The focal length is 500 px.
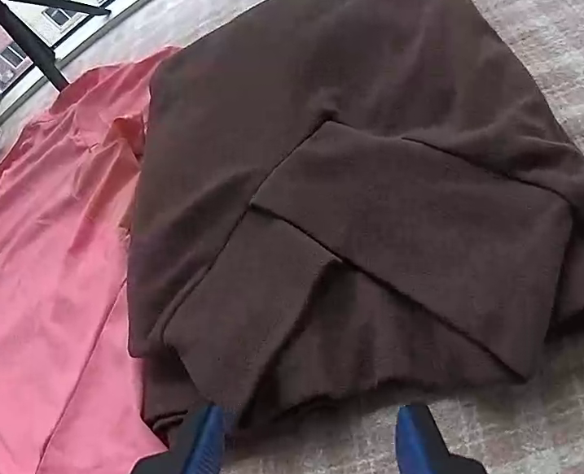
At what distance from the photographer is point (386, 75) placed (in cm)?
25.3

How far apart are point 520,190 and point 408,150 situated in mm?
58

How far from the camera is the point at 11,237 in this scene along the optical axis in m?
0.462

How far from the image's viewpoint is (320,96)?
0.900ft

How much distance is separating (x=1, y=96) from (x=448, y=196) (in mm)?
755

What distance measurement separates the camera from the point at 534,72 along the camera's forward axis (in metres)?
0.251

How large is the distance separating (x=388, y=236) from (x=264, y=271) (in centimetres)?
6.0

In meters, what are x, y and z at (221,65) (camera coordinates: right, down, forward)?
(-0.048, -0.118, 0.326)

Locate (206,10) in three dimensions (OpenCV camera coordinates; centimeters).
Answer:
(-9.0, -23.9, 48.4)

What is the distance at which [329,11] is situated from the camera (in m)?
0.294

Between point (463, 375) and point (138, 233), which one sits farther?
point (138, 233)

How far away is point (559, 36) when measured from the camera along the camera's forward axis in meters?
0.254

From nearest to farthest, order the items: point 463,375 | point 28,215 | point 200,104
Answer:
point 463,375 → point 200,104 → point 28,215

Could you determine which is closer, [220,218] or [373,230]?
[373,230]

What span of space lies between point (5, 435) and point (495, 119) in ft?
1.307

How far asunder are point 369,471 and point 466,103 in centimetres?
17.1

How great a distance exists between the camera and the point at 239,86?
0.306 m

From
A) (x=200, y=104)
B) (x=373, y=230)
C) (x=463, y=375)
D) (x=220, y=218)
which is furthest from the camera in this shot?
(x=200, y=104)

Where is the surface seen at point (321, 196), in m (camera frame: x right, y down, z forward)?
(0.014, -0.020, 0.242)

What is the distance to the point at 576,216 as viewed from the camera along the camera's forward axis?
6.58 inches

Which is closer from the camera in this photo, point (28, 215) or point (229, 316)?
point (229, 316)

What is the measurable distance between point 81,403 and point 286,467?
0.156 meters

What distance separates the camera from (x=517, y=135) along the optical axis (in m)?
0.190
